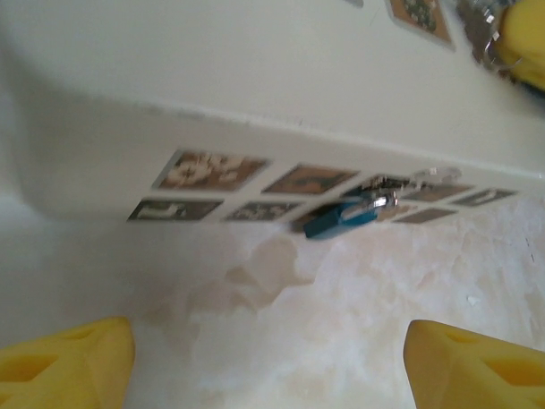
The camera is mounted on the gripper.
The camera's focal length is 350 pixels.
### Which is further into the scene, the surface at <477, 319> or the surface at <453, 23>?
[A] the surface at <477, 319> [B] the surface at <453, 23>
A

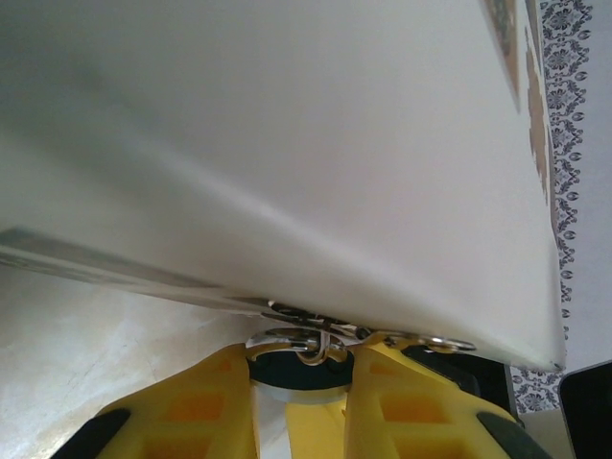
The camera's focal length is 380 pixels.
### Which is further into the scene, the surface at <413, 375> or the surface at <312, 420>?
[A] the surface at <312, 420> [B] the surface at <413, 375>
A

